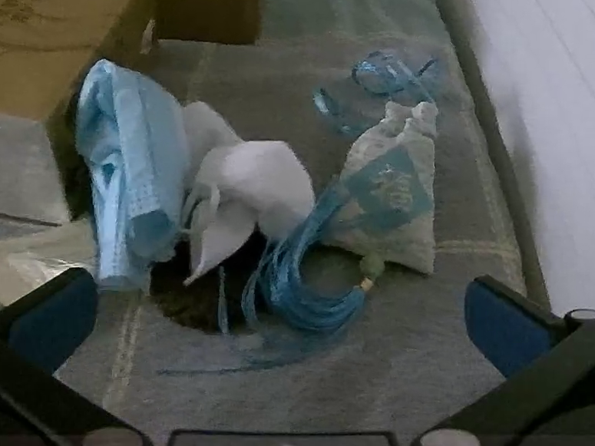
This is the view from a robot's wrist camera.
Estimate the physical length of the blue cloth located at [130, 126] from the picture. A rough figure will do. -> 73 mm
